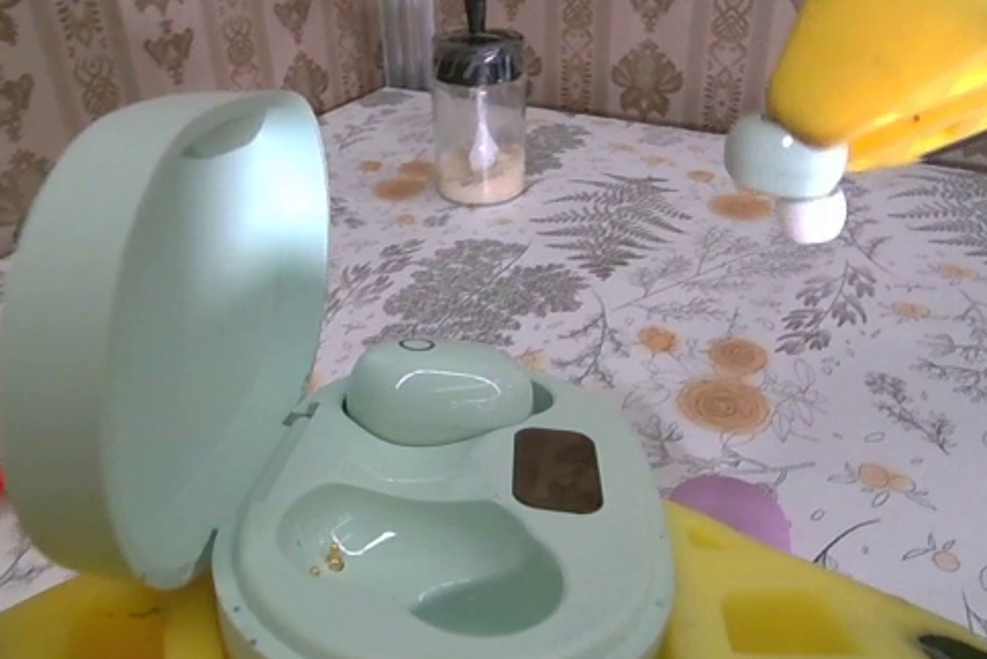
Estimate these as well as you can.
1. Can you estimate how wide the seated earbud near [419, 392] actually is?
I'd put it at 1.1 centimeters.
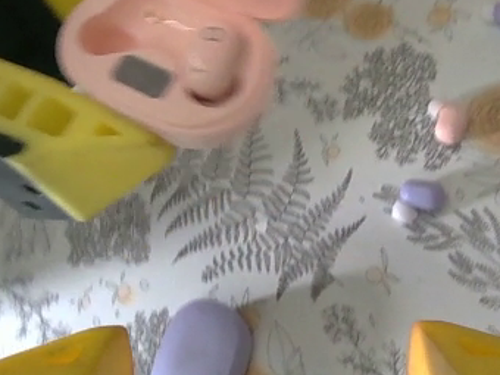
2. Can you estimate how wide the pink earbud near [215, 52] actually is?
I'd put it at 1.3 centimeters.
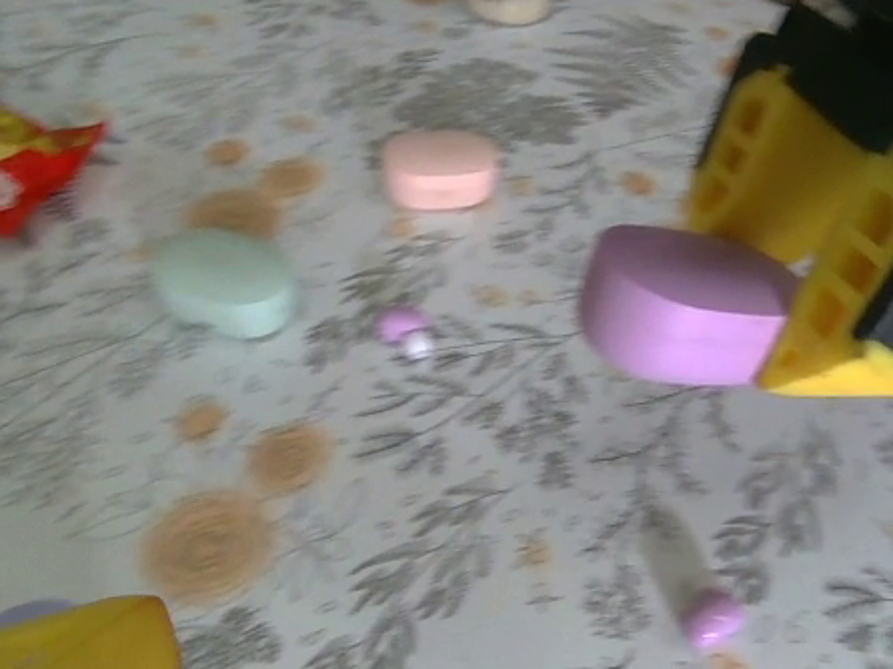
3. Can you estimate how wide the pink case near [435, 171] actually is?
I'd put it at 5.6 centimeters.
